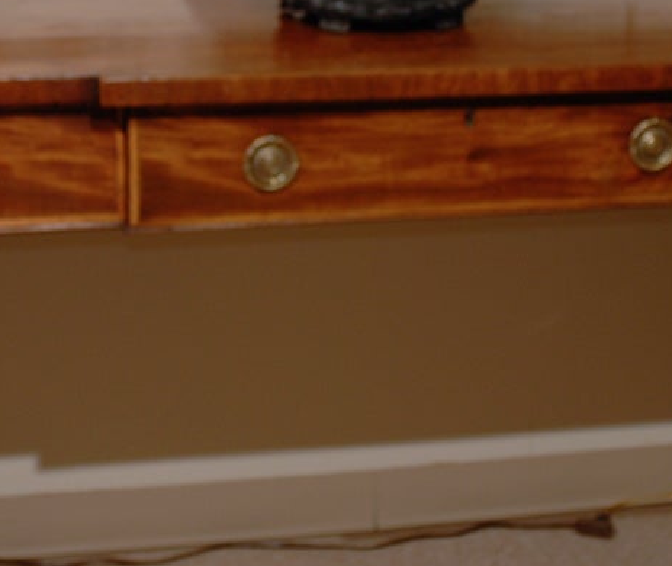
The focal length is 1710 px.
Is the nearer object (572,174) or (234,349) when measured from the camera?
(572,174)

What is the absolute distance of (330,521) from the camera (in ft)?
7.28

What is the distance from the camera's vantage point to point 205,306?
2.09 m

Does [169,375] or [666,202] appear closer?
[666,202]

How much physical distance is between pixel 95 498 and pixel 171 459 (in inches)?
4.2

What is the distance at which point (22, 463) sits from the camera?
2121 mm

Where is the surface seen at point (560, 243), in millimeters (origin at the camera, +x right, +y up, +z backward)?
(284, 50, -2145)

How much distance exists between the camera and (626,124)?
158 centimetres

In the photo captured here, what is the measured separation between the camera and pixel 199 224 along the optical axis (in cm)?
155

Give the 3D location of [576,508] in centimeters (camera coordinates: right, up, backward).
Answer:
(32, -30, -227)

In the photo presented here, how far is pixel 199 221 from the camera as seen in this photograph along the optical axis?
1550mm

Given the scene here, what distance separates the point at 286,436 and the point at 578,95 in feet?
2.51

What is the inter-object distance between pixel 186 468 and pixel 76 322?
0.24 metres

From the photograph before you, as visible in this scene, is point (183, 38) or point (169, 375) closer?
point (183, 38)

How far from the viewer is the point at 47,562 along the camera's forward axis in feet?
7.03

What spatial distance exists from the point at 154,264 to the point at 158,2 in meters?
0.40

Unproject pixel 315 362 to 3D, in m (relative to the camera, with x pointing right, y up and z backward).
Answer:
(-0.03, -0.10, -2.14)

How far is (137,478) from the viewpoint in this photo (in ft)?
7.07

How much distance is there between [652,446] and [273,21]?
34.9 inches

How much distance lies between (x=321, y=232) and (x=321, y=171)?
20.8 inches

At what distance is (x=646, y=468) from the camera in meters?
2.27
